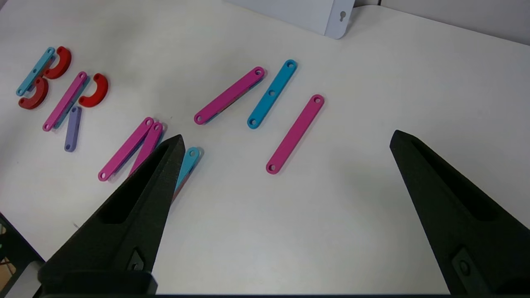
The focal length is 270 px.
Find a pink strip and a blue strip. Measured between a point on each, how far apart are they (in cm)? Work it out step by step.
Pink strip: at (315, 104), depth: about 37.4 cm
Blue strip: at (287, 69), depth: about 39.8 cm
Offset in the image plane: about 6.6 cm
Depth offset = 39.8 - 37.4 = 2.4 cm
Distance = sqrt(offset in the image plane^2 + depth offset^2) = sqrt(6.6^2 + 2.4^2) = 7.0 cm
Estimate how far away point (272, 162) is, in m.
0.368
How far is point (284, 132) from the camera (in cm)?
38.3
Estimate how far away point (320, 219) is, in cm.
34.1
